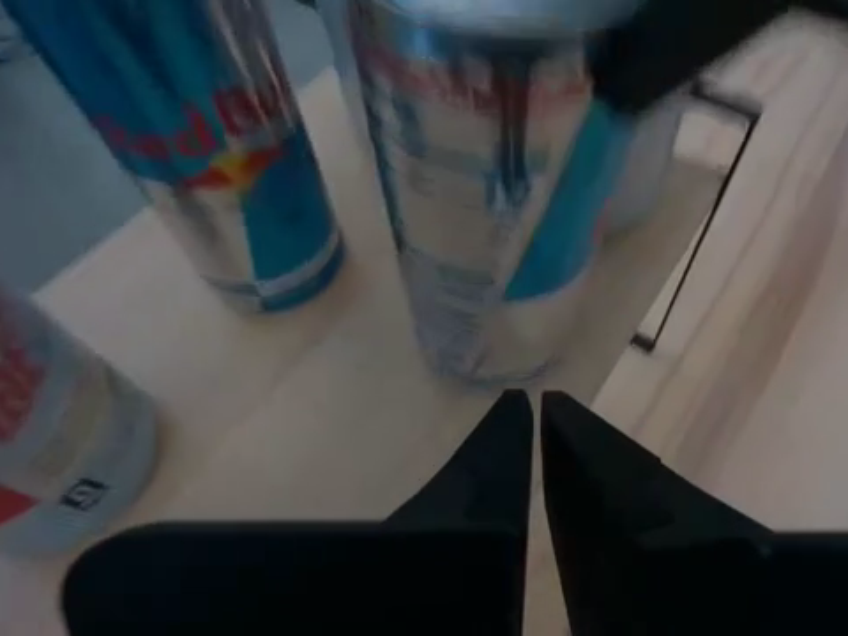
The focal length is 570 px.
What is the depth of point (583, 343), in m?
0.201
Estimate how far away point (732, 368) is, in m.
0.359
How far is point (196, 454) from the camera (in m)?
0.180
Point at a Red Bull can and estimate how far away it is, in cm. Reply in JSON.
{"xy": [166, 68], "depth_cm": 12.7}
